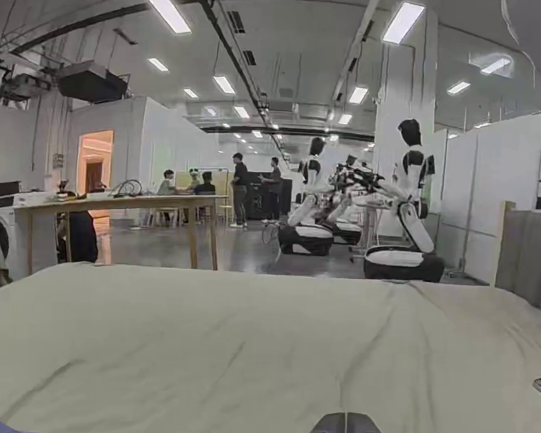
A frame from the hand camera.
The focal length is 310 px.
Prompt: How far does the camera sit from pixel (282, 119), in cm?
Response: It's about 878.5 cm away.

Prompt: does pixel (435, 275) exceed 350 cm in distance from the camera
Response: no

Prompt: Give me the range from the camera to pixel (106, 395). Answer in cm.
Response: It's about 38.8 cm away.

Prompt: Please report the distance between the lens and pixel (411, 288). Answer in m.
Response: The depth is 1.013 m.

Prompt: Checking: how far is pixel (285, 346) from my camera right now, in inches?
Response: 22.3 in from the camera.

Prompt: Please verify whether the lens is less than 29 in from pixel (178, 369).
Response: yes

